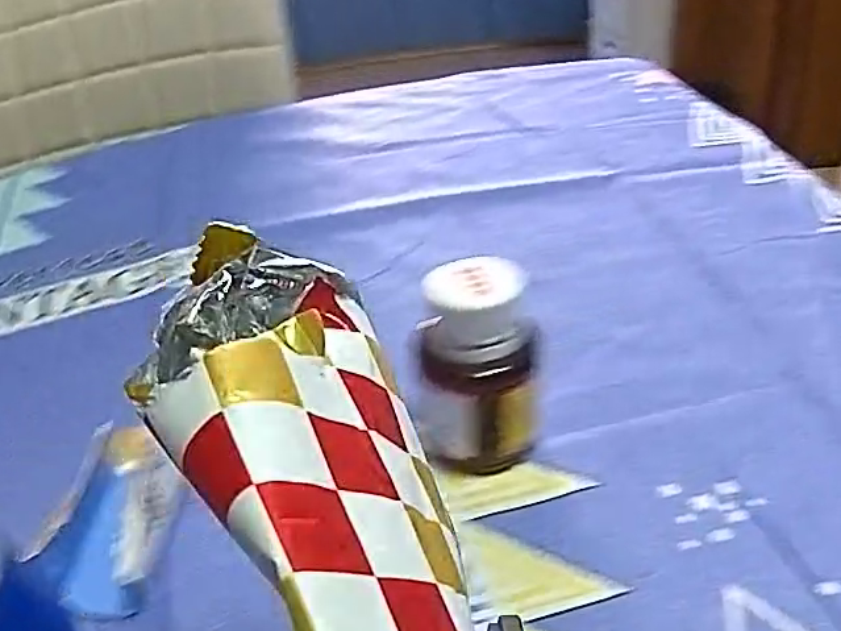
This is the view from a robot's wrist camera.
If the wrapper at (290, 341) should be pushed toward the brown bottle at (479, 347), do the fingers go on its left or right side in the camera image?
Answer:
left
Would the wrapper get closer to the centre if the camera's view shifted right?
Answer:
no
